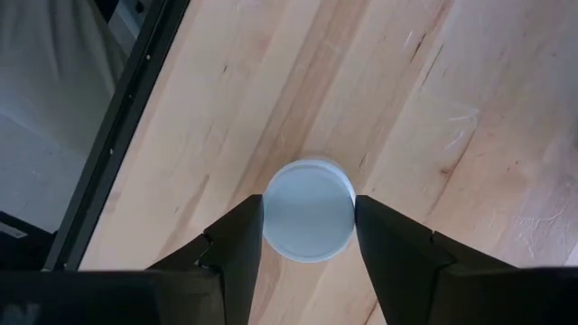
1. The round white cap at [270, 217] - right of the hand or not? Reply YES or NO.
NO
